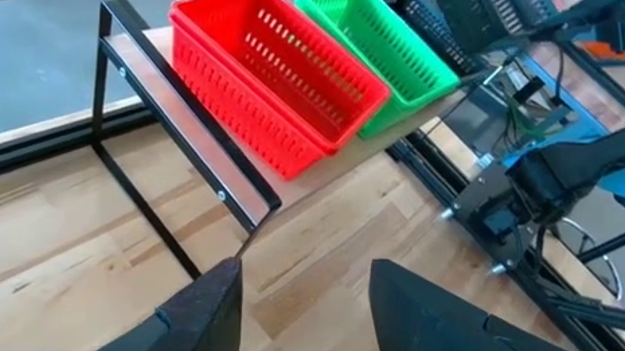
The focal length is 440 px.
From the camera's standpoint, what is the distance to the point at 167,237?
42.1 centimetres

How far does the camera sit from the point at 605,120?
144.8 cm

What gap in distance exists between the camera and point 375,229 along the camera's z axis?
0.58 metres

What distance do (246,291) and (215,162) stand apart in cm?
17.0

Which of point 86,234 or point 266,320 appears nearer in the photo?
point 86,234

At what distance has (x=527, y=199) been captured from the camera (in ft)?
2.01

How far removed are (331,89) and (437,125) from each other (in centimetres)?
47.9

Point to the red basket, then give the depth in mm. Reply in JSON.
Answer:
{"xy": [272, 73], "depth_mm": 380}

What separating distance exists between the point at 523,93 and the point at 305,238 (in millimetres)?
2491

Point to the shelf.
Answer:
[243,188]

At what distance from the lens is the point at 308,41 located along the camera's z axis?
13.86 inches

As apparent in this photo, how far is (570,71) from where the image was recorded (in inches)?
59.24

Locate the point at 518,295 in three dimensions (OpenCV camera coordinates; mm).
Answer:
(292, 172, 636)

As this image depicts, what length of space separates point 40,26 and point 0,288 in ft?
5.51

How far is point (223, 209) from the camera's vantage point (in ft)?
1.56

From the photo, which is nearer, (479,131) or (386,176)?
(386,176)

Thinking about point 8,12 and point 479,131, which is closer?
point 8,12

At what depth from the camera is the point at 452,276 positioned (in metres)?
0.59

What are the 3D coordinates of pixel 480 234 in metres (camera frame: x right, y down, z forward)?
(0.245, 0.088, 0.656)
